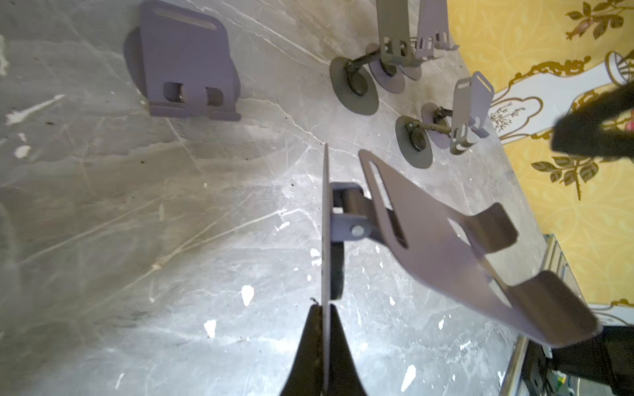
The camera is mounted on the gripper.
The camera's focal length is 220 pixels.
<question>Checking: how far is point (463, 165) from my camera right now in centimetres?</question>
<answer>40.9 cm</answer>
<question>How far does point (172, 279) lie from the point of view of this shot in centimetres?</question>
<answer>14.7 cm</answer>
<question>What's the depth to point (269, 216) in centimetres?</question>
<answer>19.2 cm</answer>
<question>distance camera point (349, 82)
Report lengths in centimetres.</question>
<answer>29.1 cm</answer>
